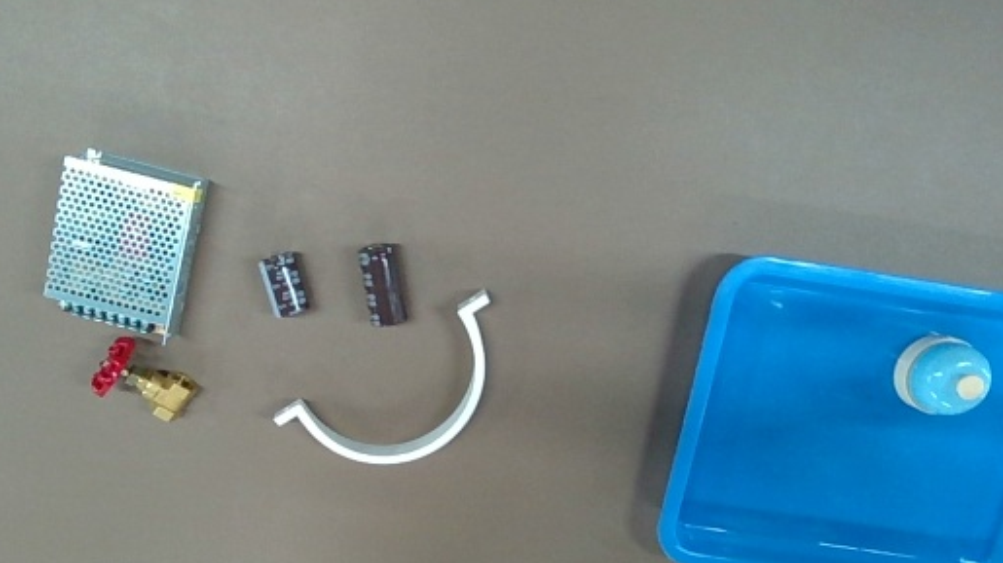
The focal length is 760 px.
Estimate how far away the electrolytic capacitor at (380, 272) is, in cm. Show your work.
Real span ≈ 6.5 cm
Endpoints: (377, 243), (388, 326)
Span in pixels = √((388 - 377)² + (326 - 243)²) = 84 px
Distance = focal length × real span / span in pixels = 760 × 6.5 / 84 = 58.8 cm
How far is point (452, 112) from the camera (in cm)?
58.0
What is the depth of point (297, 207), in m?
0.597
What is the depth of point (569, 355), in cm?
62.1
